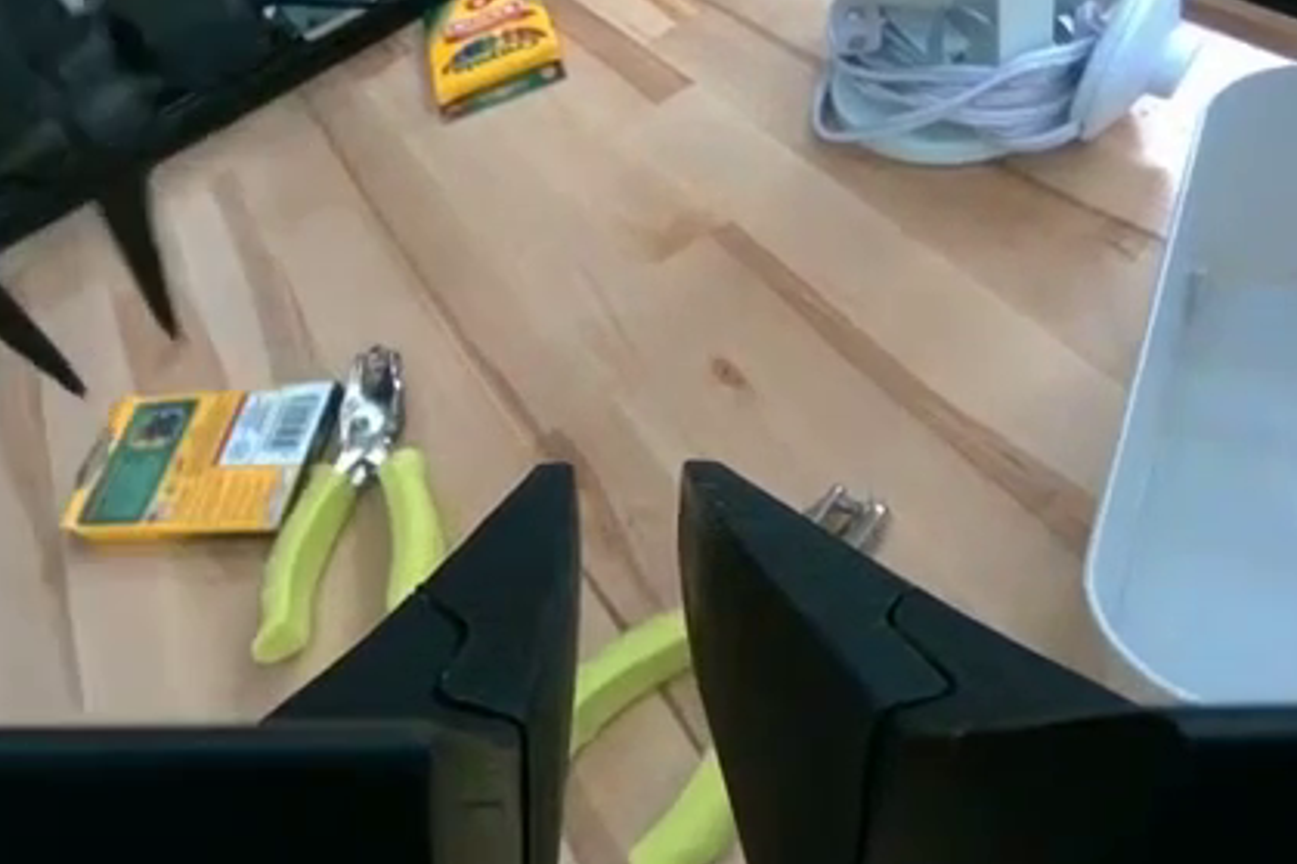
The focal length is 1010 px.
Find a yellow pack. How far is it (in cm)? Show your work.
Pixel: (487, 29)
Edges: (430, 67), (549, 22)
Apparent span = √((549 - 430)² + (67 - 22)²) = 127 px
Real span ≈ 7.2 cm
Distance = focal length × real span / apparent span = 1010 × 7.2 / 127 = 57.3 cm
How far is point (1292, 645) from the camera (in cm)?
25.5
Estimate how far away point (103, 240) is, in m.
0.57
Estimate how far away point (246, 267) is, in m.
0.52
